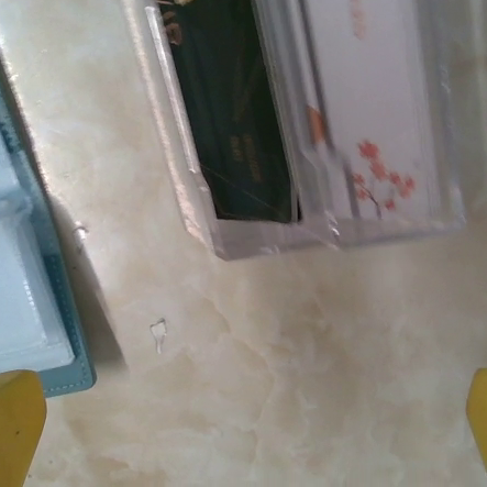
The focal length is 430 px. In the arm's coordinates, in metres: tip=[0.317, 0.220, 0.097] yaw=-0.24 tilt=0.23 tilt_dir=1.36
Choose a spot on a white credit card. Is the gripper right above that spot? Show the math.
White credit card: pixel (357, 9)
Spot straight below the gripper: (255, 265)
Error right in the picture: about 0.025 m
Error up in the picture: about 0.084 m
Picture right, in the arm's axes = (cos(yaw), sin(yaw)) = (cos(-0.24), sin(-0.24)) = (0.971, -0.238)
Picture up, in the arm's axes = (-sin(yaw), cos(yaw)) = (0.238, 0.971)
Move = error right * picture right + error up * picture up = 0.025 * (0.971, -0.238) + 0.084 * (0.238, 0.971) = (0.044, 0.076) m
Goal = tip + move = (0.317, 0.220) + (0.044, 0.076) = (0.361, 0.296) m
Distance to move = sqrt(0.044^2 + 0.076^2) = 0.088 m
Lined up (within 0.02 m)? 0.088 >= 0.02, so no
